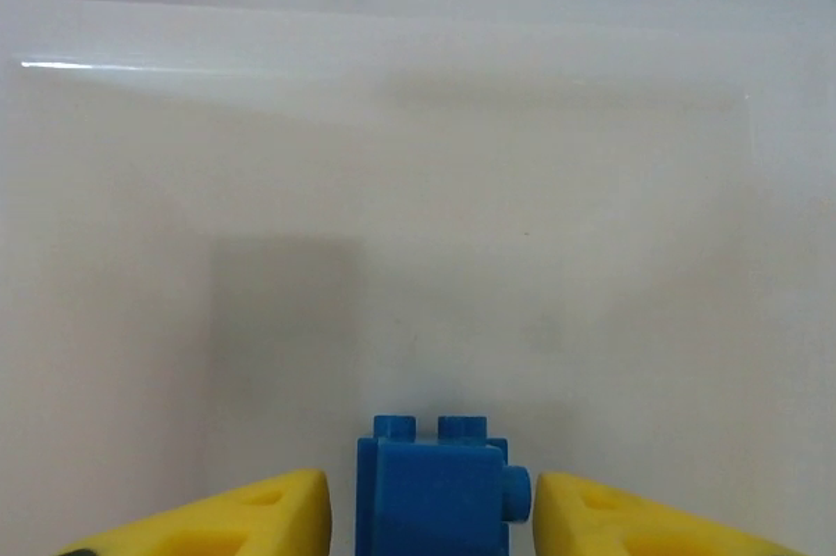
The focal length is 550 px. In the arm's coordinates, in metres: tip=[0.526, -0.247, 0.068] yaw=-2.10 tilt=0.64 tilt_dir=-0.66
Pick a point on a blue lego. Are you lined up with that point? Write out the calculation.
Blue lego: pixel (433, 548)
Going straight down, the gripper lands at: (433, 499)
Error right in the image ≈ -0.001 m
Error up in the image ≈ -0.005 m
Image right, in the arm's axes = (cos(yaw), sin(yaw)) = (cos(-2.10), sin(-2.10)) = (-0.505, -0.863)
Image up, in the arm's axes = (-sin(yaw), cos(yaw)) = (0.863, -0.505)
Move = error right × image right + error up × image up = -0.001 × (-0.505, -0.863) + (-0.005) × (0.863, -0.505) = (-0.004, 0.003) m
Goal = tip + move = (0.526, -0.247) + (-0.004, 0.003) = (0.522, -0.244) m
Distance to move = √((-0.004)² + 0.003²) = 0.005 m
Lined up (within 0.02 m)? 0.005 < 0.02, so yes
